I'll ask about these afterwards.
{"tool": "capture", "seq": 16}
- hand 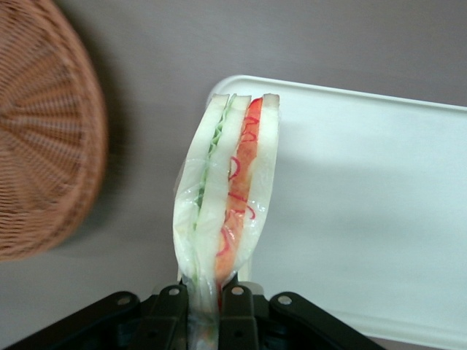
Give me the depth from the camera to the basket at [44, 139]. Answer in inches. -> About 12 inches
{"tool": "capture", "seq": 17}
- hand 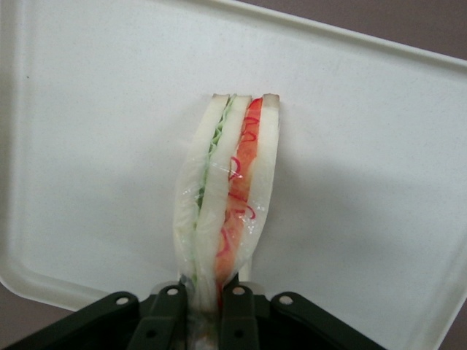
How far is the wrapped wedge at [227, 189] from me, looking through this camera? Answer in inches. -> About 5 inches
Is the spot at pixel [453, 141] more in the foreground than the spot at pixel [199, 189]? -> No
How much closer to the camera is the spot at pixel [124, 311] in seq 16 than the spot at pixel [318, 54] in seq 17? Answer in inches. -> 3 inches
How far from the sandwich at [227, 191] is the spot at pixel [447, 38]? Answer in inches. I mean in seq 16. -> About 10 inches
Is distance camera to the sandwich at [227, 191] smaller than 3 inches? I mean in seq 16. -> No
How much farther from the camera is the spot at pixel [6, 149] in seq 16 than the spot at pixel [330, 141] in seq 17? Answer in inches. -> 4 inches
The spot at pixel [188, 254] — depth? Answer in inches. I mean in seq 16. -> About 5 inches
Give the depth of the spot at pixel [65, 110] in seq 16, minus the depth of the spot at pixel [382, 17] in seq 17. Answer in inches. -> 4 inches
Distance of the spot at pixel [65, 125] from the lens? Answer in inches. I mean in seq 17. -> About 9 inches
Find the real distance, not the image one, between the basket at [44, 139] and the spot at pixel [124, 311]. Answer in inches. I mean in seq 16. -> About 10 inches
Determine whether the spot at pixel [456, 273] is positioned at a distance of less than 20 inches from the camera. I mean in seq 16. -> Yes
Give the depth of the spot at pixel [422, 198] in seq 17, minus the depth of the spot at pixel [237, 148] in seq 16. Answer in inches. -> 2 inches
